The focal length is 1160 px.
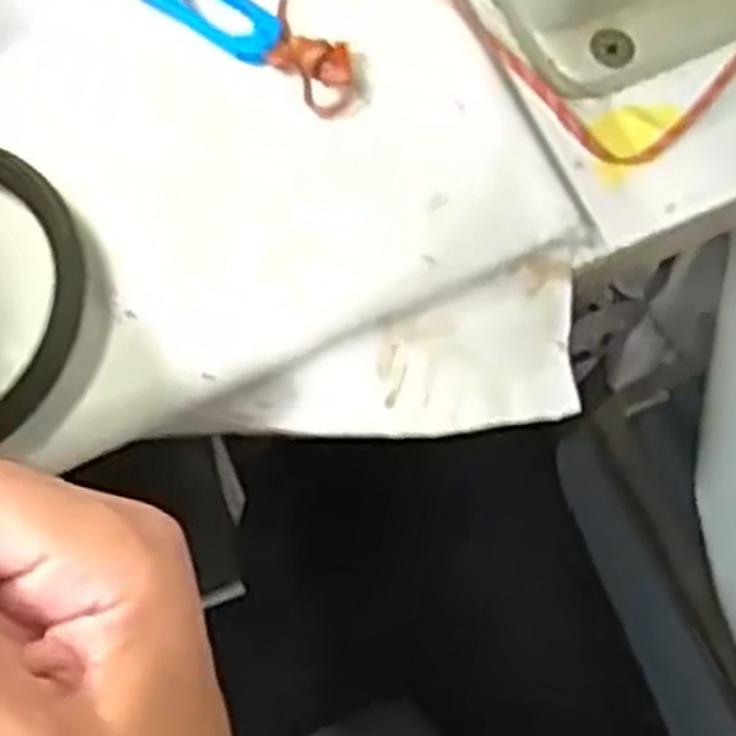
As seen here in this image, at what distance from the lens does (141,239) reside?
360 millimetres

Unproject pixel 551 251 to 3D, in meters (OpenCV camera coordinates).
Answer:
(0.061, -0.039, 0.389)

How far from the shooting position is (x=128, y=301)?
354 mm

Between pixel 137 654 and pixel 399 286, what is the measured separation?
171mm

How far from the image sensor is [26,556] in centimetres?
22.3

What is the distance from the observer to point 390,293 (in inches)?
14.32

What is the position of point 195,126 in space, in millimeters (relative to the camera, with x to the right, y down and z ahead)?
(-56, -77, 370)

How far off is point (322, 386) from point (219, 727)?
0.15 meters

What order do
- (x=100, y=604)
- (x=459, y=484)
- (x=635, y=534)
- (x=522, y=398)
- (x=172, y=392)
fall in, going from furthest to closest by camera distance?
(x=635, y=534) → (x=459, y=484) → (x=522, y=398) → (x=172, y=392) → (x=100, y=604)

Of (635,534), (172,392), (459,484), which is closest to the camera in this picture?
(172,392)

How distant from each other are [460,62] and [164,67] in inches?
3.76

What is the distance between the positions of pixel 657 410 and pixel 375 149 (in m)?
0.83

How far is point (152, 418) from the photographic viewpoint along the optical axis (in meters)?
0.35

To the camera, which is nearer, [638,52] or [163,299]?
[163,299]

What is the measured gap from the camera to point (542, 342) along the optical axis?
391mm

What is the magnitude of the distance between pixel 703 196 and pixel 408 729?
21.5 centimetres

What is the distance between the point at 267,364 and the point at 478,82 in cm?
11.4

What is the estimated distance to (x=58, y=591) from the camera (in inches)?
8.82

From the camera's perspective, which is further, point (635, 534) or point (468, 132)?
point (635, 534)

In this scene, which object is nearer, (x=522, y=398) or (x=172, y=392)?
(x=172, y=392)

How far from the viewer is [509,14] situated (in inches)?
16.06

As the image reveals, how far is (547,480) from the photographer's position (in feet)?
1.51

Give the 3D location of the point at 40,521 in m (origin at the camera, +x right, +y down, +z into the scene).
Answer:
(-0.064, 0.030, 0.224)
